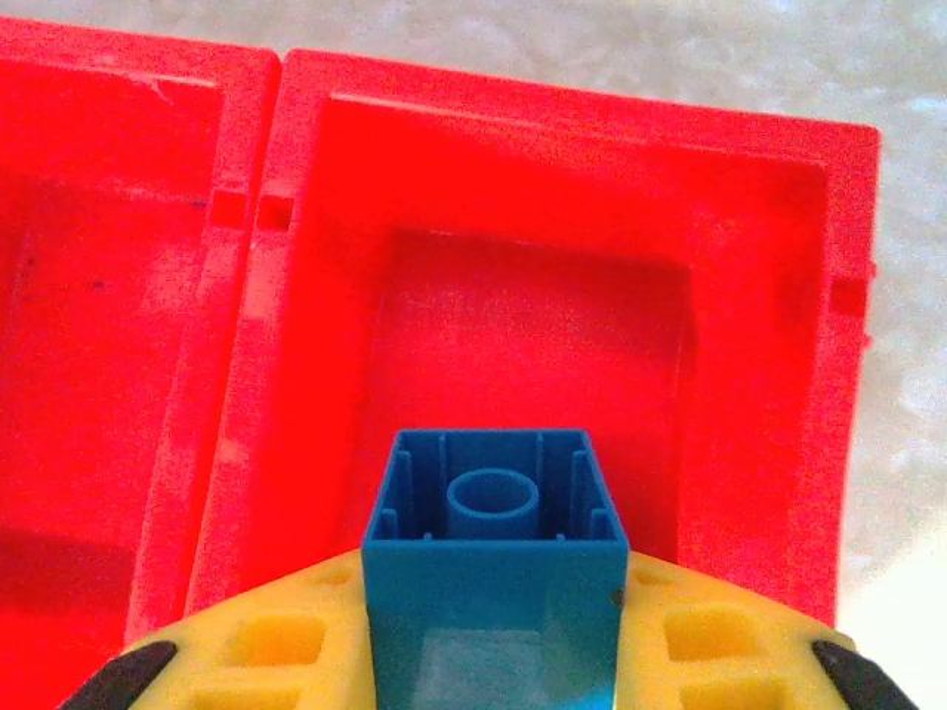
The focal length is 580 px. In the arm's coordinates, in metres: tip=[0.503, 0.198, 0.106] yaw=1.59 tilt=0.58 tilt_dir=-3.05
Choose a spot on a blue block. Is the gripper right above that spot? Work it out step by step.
Blue block: pixel (494, 548)
Going straight down, the gripper lands at: (477, 581)
Offset right in the image ≈ 0.003 m
Offset up in the image ≈ 0.010 m
Image right, in the arm's axes = (cos(yaw), sin(yaw)) = (cos(1.59), sin(1.59)) = (-0.019, 1.000)
Image up, in the arm's axes = (-sin(yaw), cos(yaw)) = (-1.000, -0.019)
Move = offset right × image right + offset up × image up = 0.003 × (-0.019, 1.000) + 0.010 × (-1.000, -0.019) = (-0.010, 0.003) m
Goal = tip + move = (0.503, 0.198) + (-0.010, 0.003) = (0.493, 0.201) m
Length of the move = √((-0.010)² + 0.003²) = 0.010 m
Lined up (within 0.02 m)? 0.010 < 0.02, so yes
